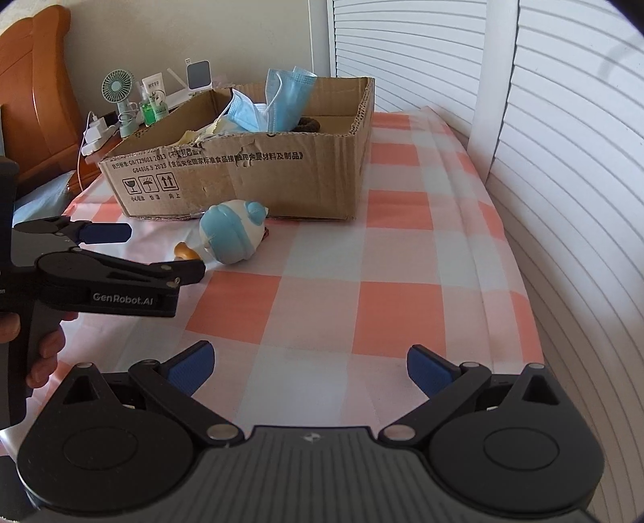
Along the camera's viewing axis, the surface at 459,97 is 36.9 cm out.
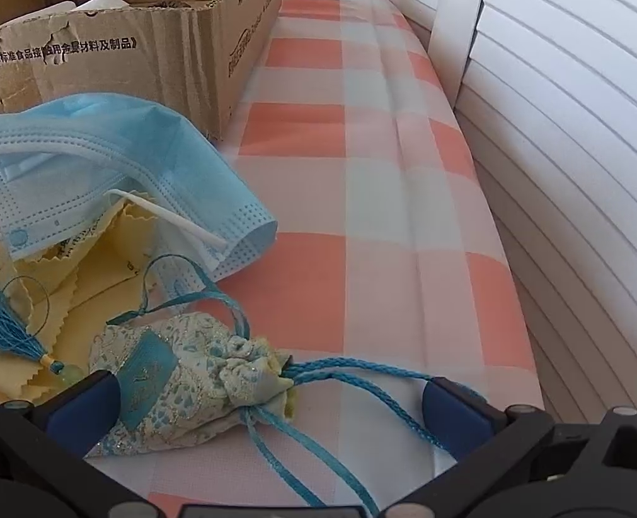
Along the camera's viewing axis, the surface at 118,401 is 12.7 cm out.
